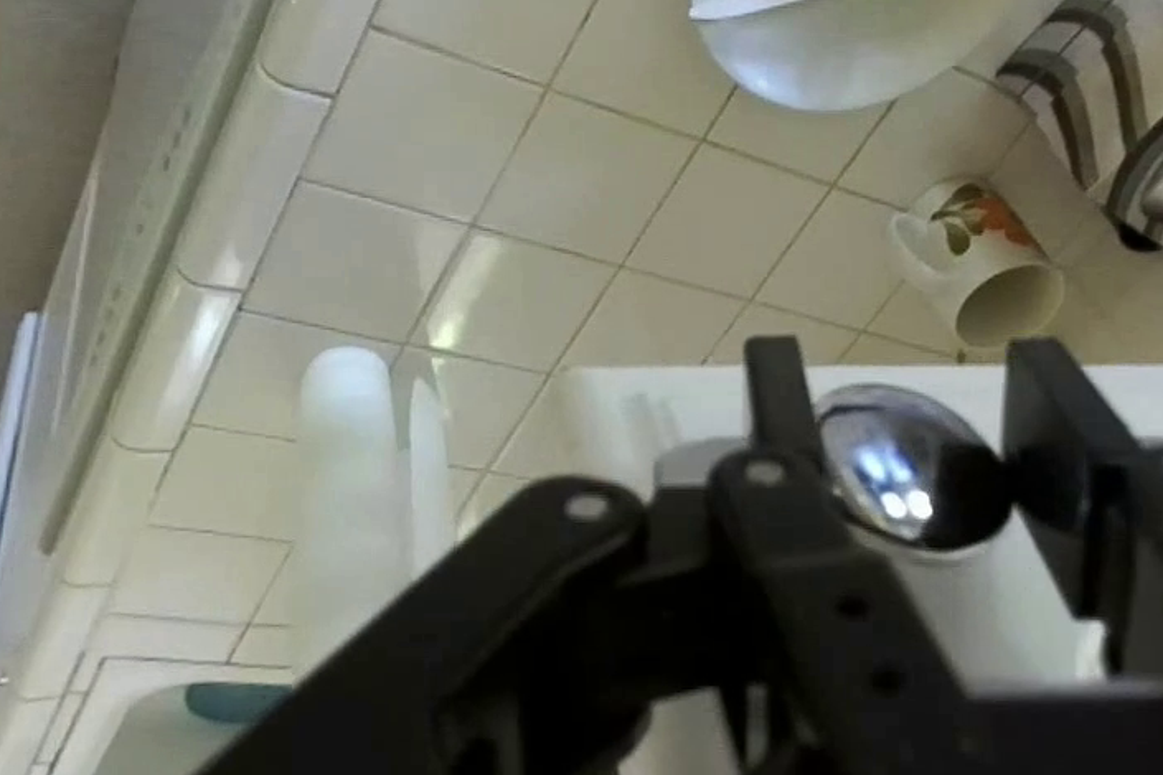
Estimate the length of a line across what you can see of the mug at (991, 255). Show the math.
True size ≈ 8.1 cm
Edges: (930, 302), (1025, 229)
Apparent size = √((1025 − 930)² + (302 − 229)²) = 120 px
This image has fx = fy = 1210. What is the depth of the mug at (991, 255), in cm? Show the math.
Distance from the camera = focal length × true size / apparent size = 1210 × 8.1 / 120 = 81.7 cm
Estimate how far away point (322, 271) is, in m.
0.77
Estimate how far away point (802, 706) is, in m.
0.09
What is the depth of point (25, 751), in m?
1.03
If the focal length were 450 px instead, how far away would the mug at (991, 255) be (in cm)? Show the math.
Distance from the camera = focal length × true size / apparent size = 450 × 8.1 / 120 = 30.4 cm
